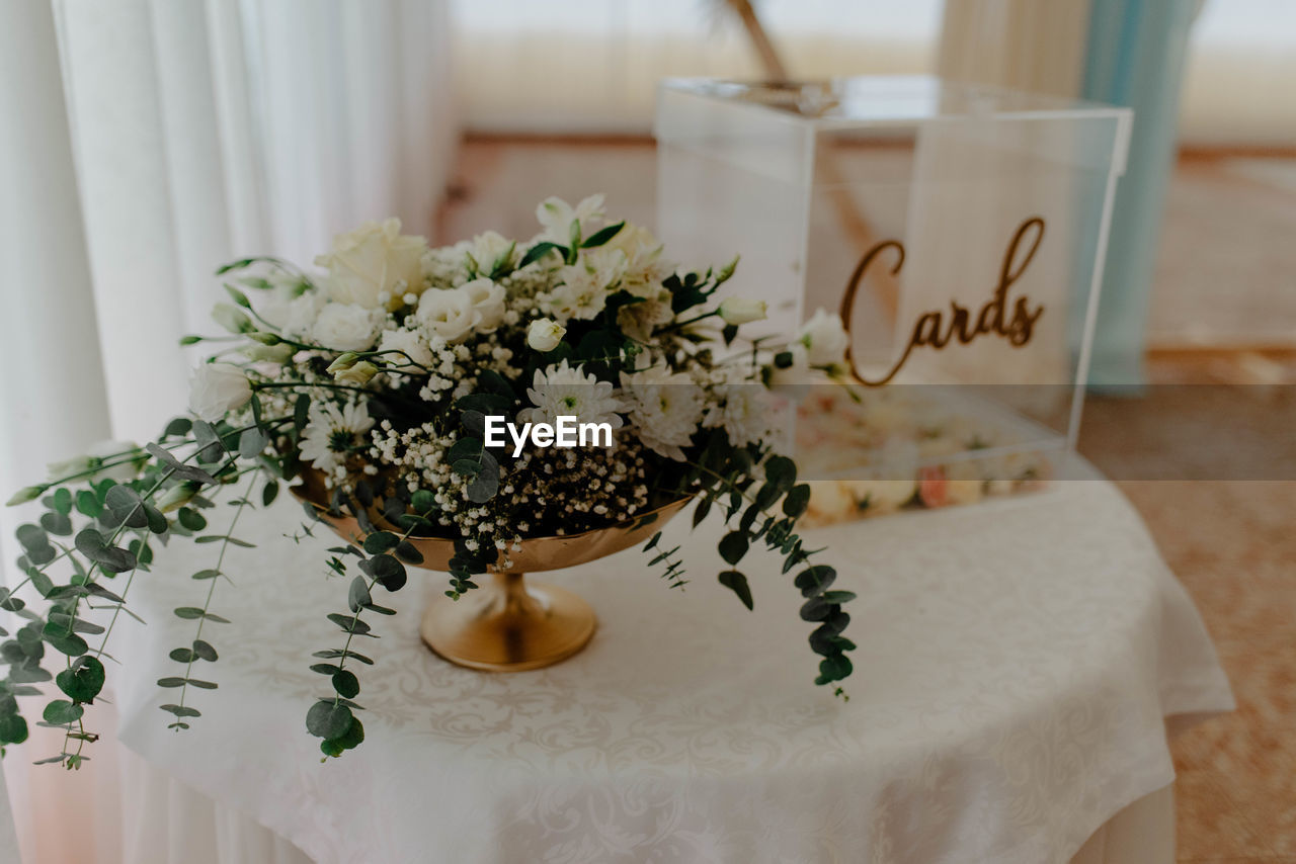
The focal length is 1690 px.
the gold pedestal bowl depth value	116.5 centimetres
measured depth of the white rose at (x=375, y=264)	106.4 centimetres
object length the gold script lettering	16.4 centimetres
the gold pedestal bowl maximum length	25.2 centimetres
